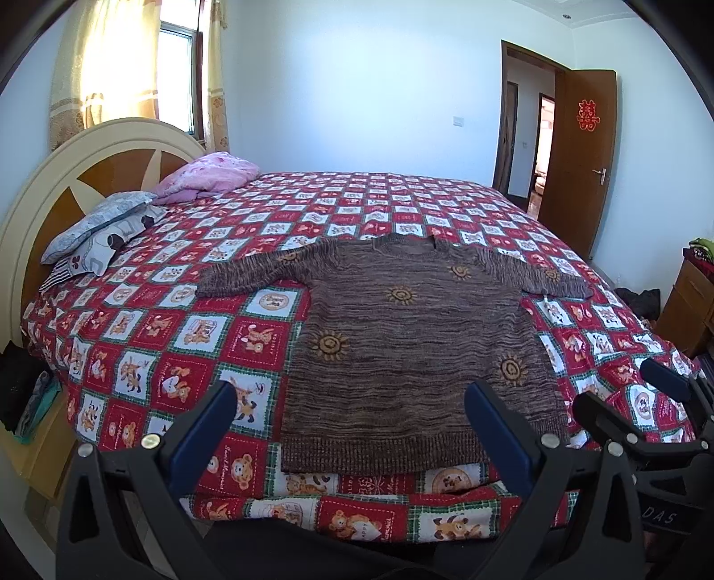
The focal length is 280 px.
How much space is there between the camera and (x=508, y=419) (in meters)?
0.076

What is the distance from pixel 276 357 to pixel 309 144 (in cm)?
232.2

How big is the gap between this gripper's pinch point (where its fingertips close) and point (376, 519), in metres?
0.185

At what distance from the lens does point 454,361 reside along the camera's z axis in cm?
35.6

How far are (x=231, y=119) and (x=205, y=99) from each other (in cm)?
48.2

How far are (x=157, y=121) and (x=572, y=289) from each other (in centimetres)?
194.4

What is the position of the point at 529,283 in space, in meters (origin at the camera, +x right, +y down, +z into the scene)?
(0.387, -0.045, 0.496)

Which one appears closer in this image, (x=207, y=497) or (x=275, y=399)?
(x=207, y=497)

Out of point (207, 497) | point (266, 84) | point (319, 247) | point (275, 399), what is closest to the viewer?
point (207, 497)

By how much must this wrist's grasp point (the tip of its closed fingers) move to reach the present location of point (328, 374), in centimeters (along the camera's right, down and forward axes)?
(-2.7, 5.6, 21.7)

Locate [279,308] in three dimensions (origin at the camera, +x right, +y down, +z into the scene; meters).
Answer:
(-0.116, 0.006, 0.446)

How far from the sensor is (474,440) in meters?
0.272

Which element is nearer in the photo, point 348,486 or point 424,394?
point 348,486

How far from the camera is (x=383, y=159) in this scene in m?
2.199

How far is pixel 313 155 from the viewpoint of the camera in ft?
7.143

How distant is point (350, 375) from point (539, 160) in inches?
200.66

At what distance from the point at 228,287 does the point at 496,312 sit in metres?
0.475

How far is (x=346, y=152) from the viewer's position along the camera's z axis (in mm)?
2166

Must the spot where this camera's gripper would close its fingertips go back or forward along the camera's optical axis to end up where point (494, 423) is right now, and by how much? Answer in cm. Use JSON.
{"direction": "back", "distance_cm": 4.9}

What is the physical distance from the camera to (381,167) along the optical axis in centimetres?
223.9

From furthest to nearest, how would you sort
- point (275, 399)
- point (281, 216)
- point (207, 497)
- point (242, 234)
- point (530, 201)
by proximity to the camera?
point (530, 201)
point (281, 216)
point (242, 234)
point (275, 399)
point (207, 497)

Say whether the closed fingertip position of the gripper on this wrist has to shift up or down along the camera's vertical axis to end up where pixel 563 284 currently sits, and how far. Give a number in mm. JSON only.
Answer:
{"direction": "up", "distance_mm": 79}

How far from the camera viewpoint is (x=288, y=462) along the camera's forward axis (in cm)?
25.9

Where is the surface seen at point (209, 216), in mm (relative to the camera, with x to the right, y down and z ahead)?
(-516, -328, 882)

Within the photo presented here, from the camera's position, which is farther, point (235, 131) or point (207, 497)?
point (235, 131)

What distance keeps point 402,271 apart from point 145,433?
523 mm

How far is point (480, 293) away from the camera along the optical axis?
1.548ft
